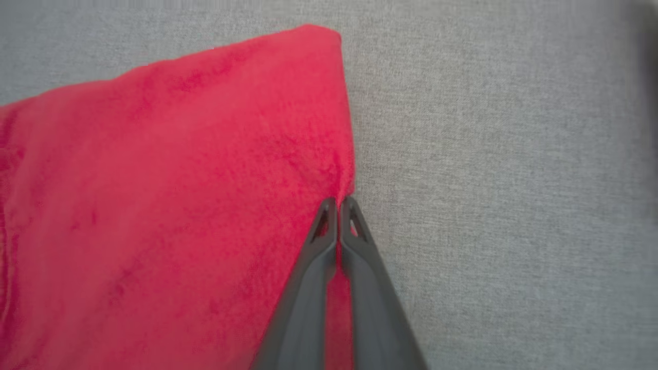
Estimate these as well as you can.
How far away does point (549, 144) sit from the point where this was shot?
about 13.8cm
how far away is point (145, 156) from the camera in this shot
about 12.8cm
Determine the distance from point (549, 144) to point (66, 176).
about 26.8cm
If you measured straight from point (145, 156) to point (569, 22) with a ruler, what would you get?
about 26.7cm
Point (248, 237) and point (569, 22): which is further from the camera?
point (569, 22)
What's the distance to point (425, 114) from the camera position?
about 14.4cm
